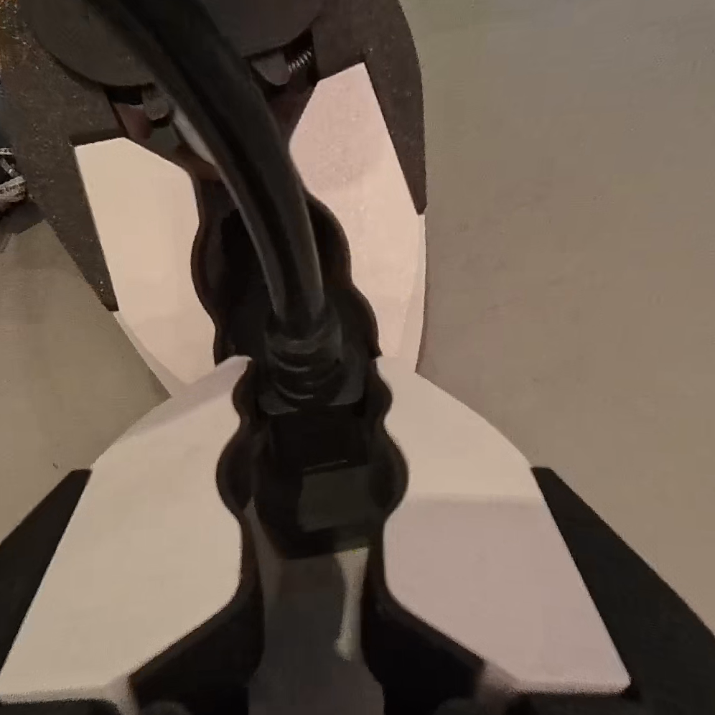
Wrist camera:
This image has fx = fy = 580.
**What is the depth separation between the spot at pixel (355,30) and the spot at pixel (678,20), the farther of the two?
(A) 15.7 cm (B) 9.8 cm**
A

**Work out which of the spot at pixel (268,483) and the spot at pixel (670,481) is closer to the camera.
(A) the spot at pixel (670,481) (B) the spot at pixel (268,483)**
B

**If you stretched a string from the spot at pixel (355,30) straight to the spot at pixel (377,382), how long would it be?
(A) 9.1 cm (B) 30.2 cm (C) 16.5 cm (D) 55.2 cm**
A

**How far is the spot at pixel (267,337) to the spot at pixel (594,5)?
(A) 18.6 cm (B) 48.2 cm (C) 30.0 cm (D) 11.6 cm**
C

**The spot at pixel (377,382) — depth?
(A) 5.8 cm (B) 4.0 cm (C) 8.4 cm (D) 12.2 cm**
D

